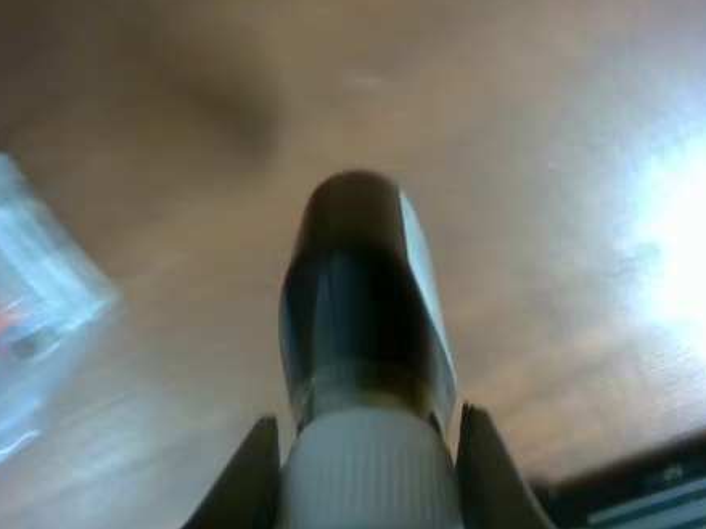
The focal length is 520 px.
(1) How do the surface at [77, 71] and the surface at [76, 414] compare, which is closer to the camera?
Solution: the surface at [77, 71]
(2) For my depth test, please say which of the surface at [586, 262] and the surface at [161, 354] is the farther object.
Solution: the surface at [161, 354]
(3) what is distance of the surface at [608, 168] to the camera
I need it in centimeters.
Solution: approx. 22.7 cm
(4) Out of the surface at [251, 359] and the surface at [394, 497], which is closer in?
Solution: the surface at [394, 497]
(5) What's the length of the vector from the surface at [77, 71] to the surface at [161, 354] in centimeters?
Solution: approx. 15.2 cm
